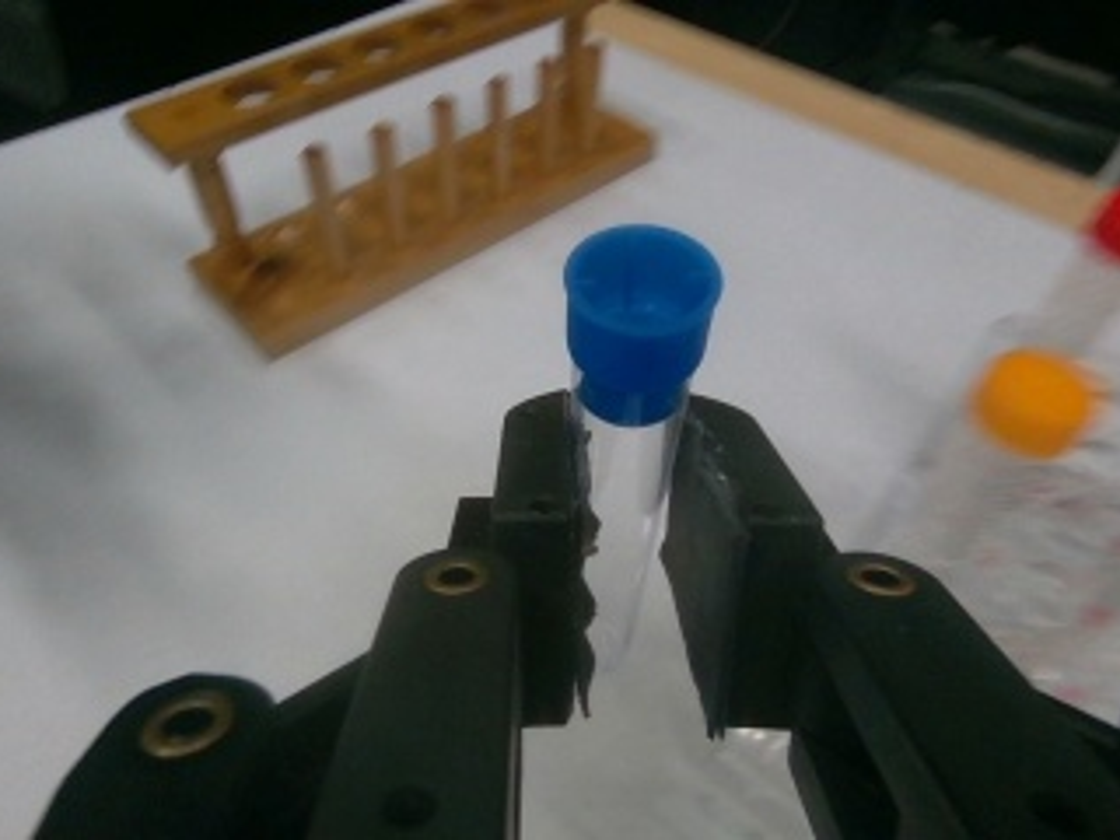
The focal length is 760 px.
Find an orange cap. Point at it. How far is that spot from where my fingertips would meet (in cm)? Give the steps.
Where the fingertips would meet: at (608, 477), depth ~ 11.2 cm
Orange cap: at (1037, 393), depth ~ 14.5 cm
Ahead = object depth - fingertip depth = 14.5 - 11.2 = 3.3 cm
Right of the fingertips ~ 8.5 cm
Down from the fingertips ~ -1.4 cm
Total distance = sqrt(ahead**2 + right**2 + down**2) = sqrt(3.3**2 + 8.5**2 + (-1.4)**2) = 9.2 cm
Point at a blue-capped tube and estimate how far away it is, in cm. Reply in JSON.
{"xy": [638, 271], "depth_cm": 7.0}
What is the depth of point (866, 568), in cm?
7.2
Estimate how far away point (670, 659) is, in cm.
23.6
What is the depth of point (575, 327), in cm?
7.1
